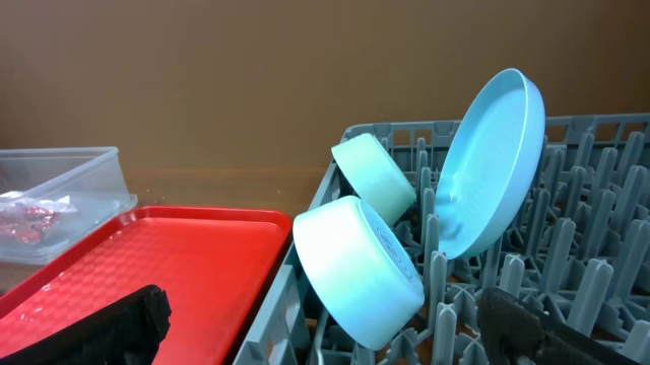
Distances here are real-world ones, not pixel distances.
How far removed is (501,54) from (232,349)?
1.759ft

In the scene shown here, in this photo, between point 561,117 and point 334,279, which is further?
point 561,117

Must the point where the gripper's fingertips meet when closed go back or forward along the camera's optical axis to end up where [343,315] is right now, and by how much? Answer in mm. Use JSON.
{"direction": "forward", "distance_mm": 113}

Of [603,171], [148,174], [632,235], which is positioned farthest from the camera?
[148,174]

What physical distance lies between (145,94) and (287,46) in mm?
319

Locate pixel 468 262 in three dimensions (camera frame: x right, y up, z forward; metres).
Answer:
(0.158, -0.087, 0.353)

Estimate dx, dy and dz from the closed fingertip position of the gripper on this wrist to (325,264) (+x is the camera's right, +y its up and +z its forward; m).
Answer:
(0.003, -0.019, 0.120)

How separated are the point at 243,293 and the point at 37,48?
70.3 centimetres

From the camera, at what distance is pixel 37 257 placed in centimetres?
45.5

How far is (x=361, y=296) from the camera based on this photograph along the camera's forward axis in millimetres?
208

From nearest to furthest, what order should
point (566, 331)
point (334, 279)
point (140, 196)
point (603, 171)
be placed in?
point (566, 331) → point (334, 279) → point (603, 171) → point (140, 196)

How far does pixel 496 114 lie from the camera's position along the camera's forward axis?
13.40 inches

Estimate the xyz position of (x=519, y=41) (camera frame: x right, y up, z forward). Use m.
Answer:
(0.295, 0.210, 0.487)

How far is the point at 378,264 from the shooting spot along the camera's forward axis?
20.9 cm

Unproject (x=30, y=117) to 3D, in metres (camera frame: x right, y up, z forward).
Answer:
(-0.669, 0.148, 0.751)

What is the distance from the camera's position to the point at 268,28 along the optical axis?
55.6 cm

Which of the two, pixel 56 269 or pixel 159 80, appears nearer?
pixel 56 269

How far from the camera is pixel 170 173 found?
705mm

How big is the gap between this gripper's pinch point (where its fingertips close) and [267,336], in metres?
0.127

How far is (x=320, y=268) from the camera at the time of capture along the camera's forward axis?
0.214 meters

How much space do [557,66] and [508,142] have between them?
0.292m

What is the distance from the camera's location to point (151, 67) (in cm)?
63.2

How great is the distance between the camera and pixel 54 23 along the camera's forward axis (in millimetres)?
634

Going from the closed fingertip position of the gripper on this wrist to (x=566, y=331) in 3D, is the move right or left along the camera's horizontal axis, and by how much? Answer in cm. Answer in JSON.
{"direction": "right", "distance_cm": 5.0}

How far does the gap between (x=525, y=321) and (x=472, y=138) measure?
1.124 ft

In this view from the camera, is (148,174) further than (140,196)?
Yes

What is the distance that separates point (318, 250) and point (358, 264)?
0.028 metres
